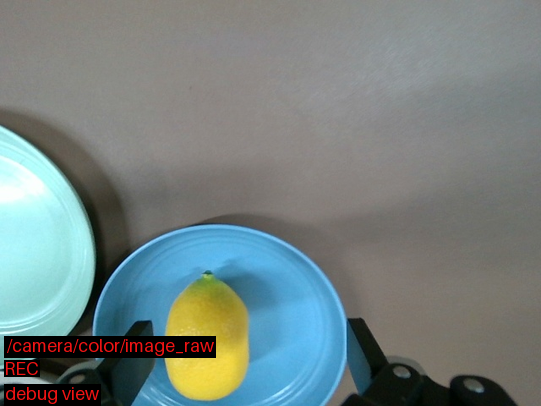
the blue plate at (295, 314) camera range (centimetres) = 26.6
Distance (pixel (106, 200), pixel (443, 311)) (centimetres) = 29.2
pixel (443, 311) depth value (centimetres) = 27.6
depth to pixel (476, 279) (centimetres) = 27.0
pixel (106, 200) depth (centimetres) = 25.5
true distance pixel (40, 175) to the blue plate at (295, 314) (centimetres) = 22.1
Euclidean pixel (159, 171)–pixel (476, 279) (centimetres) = 27.2
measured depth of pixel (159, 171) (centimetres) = 25.1
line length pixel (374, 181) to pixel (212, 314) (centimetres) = 15.4
